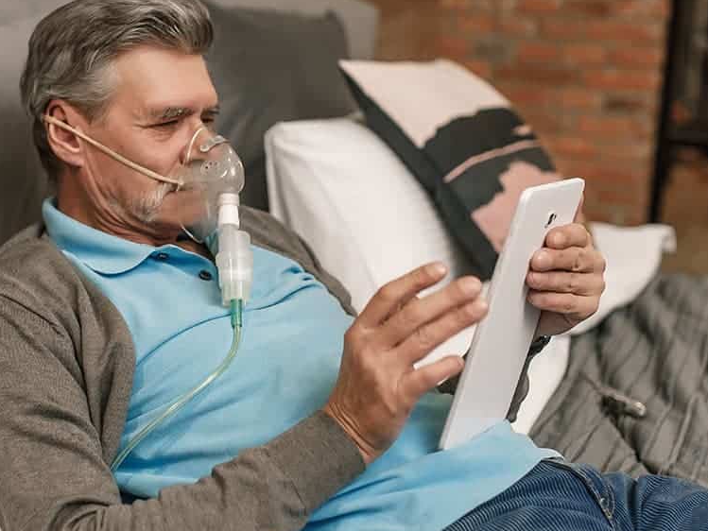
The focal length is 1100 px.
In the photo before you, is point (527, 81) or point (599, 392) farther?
point (527, 81)

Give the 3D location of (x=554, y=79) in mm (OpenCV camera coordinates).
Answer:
(652, -604, 3606)

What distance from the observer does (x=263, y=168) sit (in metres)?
1.84

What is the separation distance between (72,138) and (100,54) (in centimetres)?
11

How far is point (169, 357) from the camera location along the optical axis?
1.16 meters

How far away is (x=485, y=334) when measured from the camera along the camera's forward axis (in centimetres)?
107

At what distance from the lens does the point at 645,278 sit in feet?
7.16

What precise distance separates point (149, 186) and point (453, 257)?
31.4 inches

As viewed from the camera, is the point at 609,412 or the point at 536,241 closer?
the point at 536,241

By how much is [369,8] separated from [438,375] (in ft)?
6.45

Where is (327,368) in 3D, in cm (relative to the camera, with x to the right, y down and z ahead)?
(-3, 11, 119)

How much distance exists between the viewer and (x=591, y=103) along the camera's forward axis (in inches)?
140

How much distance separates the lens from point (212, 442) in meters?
1.12

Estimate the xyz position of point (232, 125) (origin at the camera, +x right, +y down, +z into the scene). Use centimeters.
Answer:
(-20, -23, 180)

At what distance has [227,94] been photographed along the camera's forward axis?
5.88 ft

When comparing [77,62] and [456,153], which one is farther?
[456,153]

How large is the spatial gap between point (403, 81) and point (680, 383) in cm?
73

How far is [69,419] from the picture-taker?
1.02 m

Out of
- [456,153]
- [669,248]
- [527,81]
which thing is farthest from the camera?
[527,81]

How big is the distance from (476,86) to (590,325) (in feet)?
1.81

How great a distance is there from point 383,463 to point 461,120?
1015mm

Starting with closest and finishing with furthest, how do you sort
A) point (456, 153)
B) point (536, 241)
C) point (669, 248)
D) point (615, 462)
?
point (536, 241), point (615, 462), point (456, 153), point (669, 248)

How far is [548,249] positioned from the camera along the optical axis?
113cm
